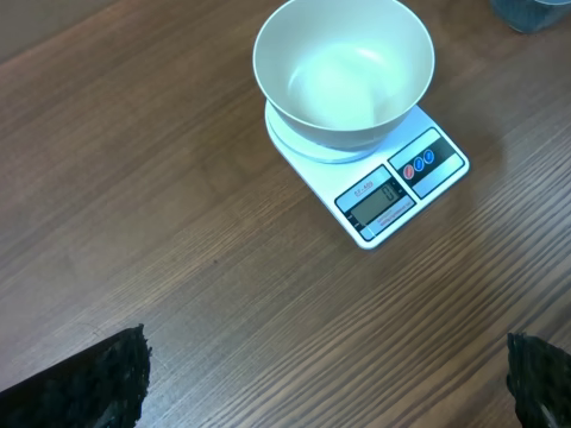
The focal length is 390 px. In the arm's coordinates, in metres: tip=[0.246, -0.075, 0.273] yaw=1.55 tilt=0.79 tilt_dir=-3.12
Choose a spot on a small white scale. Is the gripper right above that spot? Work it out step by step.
Small white scale: pixel (376, 184)
Spot straight below the gripper: (343, 351)
Offset right in the image ~ 0.033 m
Offset up in the image ~ 0.162 m
Image right, in the arm's axes = (cos(yaw), sin(yaw)) = (cos(1.55), sin(1.55)) = (0.021, 1.000)
Image up, in the arm's axes = (-sin(yaw), cos(yaw)) = (-1.000, 0.021)
Move = offset right * image right + offset up * image up = 0.033 * (0.021, 1.000) + 0.162 * (-1.000, 0.021) = (-0.161, 0.036) m
Target = tip + move = (0.246, -0.075) + (-0.161, 0.036) = (0.085, -0.039) m
Distance to move = sqrt((-0.161)**2 + 0.036**2) = 0.165 m
Lined up (within 0.02 m)? 0.165 >= 0.02, so no
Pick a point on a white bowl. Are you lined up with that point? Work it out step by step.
White bowl: pixel (344, 60)
Spot straight below the gripper: (343, 351)
Offset right in the image ~ 0.000 m
Offset up in the image ~ 0.302 m
Image right, in the arm's axes = (cos(yaw), sin(yaw)) = (cos(1.55), sin(1.55)) = (0.021, 1.000)
Image up, in the arm's axes = (-sin(yaw), cos(yaw)) = (-1.000, 0.021)
Move = offset right * image right + offset up * image up = 0.000 * (0.021, 1.000) + 0.302 * (-1.000, 0.021) = (-0.302, 0.006) m
Target = tip + move = (0.246, -0.075) + (-0.302, 0.006) = (-0.056, -0.069) m
Distance to move = sqrt((-0.302)**2 + 0.006**2) = 0.302 m
Lined up (within 0.02 m)? 0.302 >= 0.02, so no
